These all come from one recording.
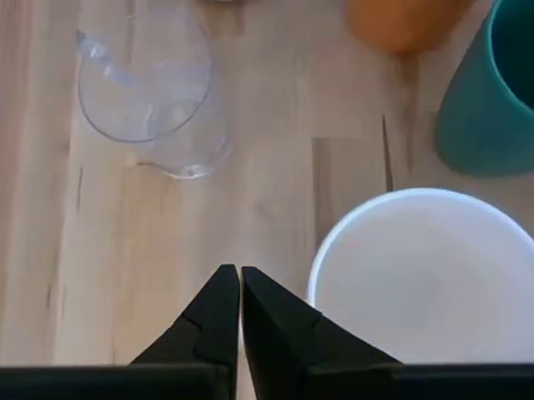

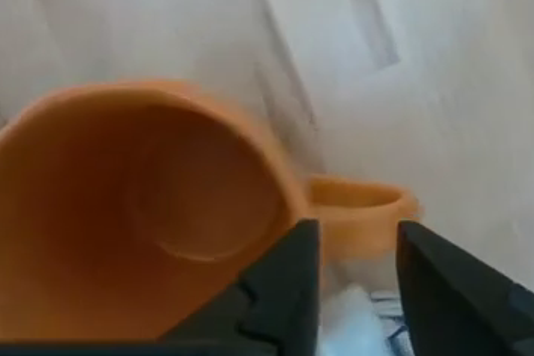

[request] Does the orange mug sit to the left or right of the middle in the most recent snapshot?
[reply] Left
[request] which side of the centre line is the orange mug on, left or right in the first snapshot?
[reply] Right
